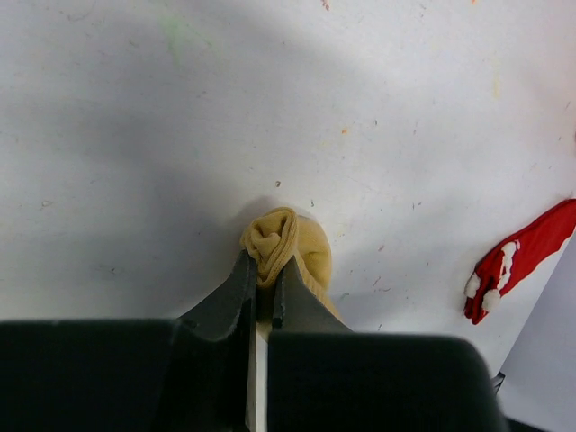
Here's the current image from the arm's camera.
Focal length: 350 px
**Say how far the scuffed white counter @ 135,135 is from the mustard yellow sock @ 309,250.**
92 mm.

**How far does the scuffed white counter @ 135,135 lie from the point of view of this shot?**
117 mm.

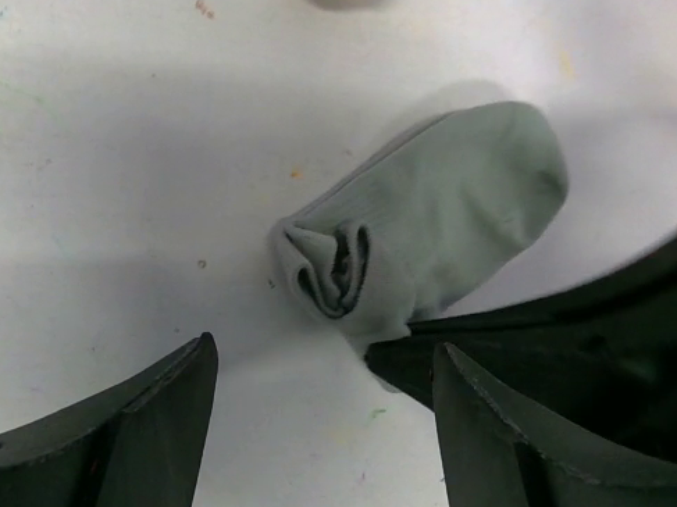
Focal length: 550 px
**Say how far the small coil @ 331,268 is from the grey sock @ 446,215.**
64 mm.

**How far does the grey sock @ 446,215 lie from the point of view of this shot?**
217 mm.

